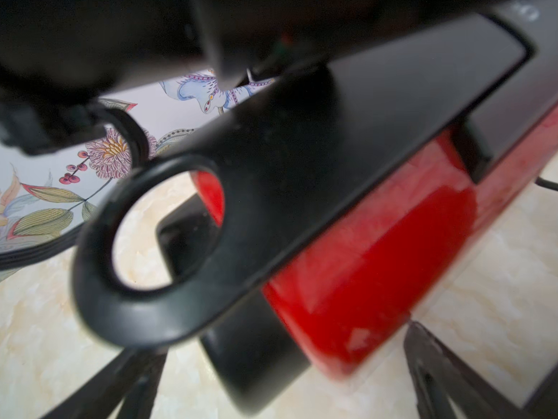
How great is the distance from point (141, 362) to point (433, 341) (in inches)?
3.83

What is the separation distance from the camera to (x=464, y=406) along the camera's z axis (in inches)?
2.64

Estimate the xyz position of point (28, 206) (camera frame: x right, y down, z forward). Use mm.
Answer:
(-340, -3, 334)

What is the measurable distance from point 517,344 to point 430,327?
0.196 ft

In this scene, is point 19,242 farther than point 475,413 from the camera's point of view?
Yes

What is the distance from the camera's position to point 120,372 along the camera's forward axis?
7.2 centimetres

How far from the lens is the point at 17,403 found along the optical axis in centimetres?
23.3

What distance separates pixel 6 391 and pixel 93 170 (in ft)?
0.788

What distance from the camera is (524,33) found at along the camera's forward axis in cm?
6.2

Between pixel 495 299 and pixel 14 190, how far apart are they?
0.540 m

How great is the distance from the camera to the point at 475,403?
6.3 cm

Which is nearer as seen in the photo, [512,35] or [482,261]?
[512,35]

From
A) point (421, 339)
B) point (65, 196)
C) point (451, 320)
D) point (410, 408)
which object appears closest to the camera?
point (421, 339)

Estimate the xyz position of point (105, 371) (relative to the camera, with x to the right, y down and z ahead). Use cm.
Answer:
(-4.9, 4.3, 7.0)

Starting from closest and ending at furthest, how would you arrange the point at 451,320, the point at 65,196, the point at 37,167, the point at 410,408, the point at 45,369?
the point at 410,408 → the point at 451,320 → the point at 45,369 → the point at 37,167 → the point at 65,196

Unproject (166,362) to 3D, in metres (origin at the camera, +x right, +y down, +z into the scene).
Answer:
(-0.102, 0.129, 0.225)

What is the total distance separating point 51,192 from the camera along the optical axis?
33.8 cm

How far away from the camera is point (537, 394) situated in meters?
0.166

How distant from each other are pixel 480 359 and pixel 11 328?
45.6cm

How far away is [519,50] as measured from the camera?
2.36 inches

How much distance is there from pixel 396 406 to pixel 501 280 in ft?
0.441

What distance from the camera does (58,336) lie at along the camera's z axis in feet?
0.851

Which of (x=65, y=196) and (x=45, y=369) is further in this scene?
(x=65, y=196)
